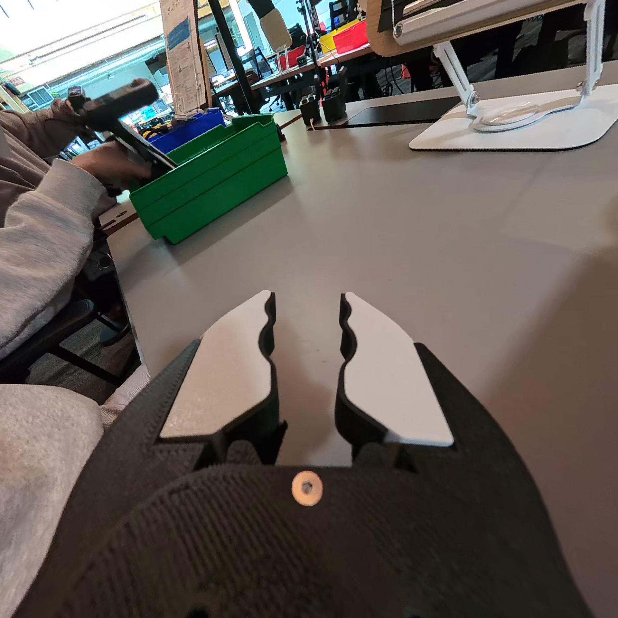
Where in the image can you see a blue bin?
(190, 130)

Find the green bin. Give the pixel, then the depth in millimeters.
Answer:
(214, 187), 455 millimeters

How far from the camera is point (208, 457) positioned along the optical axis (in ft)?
0.202

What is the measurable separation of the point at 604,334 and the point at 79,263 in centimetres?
60.1

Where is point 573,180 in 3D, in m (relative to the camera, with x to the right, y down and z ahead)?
(0.254, -0.123, 0.249)

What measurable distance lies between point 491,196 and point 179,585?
356mm

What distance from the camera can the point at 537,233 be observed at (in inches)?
8.75

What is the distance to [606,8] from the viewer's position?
130.4cm

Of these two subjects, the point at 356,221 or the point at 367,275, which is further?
the point at 356,221

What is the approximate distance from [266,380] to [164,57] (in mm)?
7026

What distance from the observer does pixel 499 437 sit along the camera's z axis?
64 millimetres

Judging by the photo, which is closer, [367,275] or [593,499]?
[593,499]

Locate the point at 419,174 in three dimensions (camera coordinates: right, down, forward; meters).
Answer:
(0.152, -0.184, 0.354)

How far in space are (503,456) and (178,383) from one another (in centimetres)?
8.6

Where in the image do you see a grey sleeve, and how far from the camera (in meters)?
(40, 234), 0.373 meters

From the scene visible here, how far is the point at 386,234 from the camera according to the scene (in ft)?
0.953

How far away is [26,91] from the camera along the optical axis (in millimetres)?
4170

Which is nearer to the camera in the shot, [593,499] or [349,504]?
[349,504]

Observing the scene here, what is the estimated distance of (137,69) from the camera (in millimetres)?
4680

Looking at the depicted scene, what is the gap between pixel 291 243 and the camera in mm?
345

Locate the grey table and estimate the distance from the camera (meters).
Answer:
(418, 250), 0.256 meters
